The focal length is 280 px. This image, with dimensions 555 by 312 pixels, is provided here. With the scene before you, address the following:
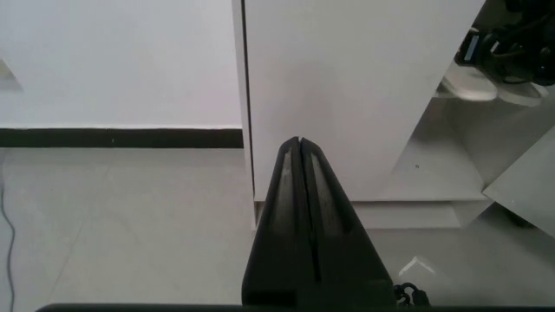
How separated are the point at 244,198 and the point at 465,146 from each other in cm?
57.4

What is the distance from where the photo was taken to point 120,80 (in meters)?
0.688

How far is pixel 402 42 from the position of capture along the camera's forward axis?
338 millimetres

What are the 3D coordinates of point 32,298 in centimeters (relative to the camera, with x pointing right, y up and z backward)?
(-51.5, -29.6, -60.2)

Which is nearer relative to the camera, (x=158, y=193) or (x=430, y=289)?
(x=430, y=289)

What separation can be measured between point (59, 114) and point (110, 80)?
207mm

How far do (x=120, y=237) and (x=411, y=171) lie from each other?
0.708 metres

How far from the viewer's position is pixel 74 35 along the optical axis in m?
0.606

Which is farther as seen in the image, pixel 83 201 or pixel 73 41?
pixel 83 201

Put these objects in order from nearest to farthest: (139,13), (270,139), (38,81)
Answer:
(270,139) → (139,13) → (38,81)

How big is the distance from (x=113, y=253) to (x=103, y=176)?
23.2cm

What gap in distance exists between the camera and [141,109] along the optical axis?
2.477 feet

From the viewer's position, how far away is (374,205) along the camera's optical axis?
0.743 metres

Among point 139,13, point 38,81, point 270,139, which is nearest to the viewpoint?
point 270,139

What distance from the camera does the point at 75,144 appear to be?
82.0 cm

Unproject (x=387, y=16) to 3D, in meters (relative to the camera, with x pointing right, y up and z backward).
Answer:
(0.127, 0.161, -0.315)

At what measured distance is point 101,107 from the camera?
74.4 cm

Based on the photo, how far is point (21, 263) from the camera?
643mm

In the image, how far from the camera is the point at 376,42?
1.105 ft

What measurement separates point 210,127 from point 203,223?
0.876 ft

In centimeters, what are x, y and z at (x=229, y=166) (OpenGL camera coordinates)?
(-12.9, -1.9, -81.5)

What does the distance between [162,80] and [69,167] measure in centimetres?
38.8

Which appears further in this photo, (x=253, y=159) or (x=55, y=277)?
(x=55, y=277)
